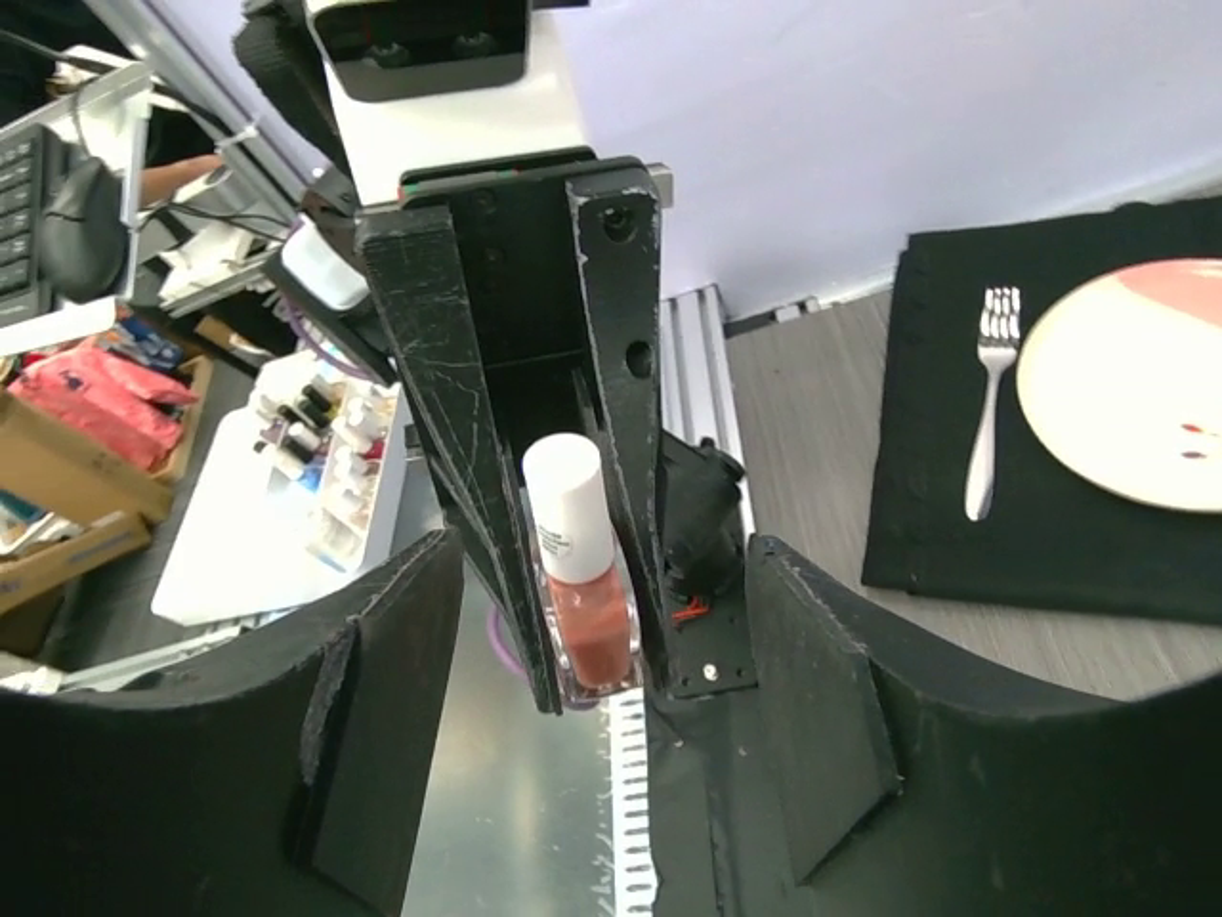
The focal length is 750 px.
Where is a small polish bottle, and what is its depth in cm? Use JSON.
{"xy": [562, 467], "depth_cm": 14.4}
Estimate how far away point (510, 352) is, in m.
0.203
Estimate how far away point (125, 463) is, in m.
2.350
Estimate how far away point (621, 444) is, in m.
0.182
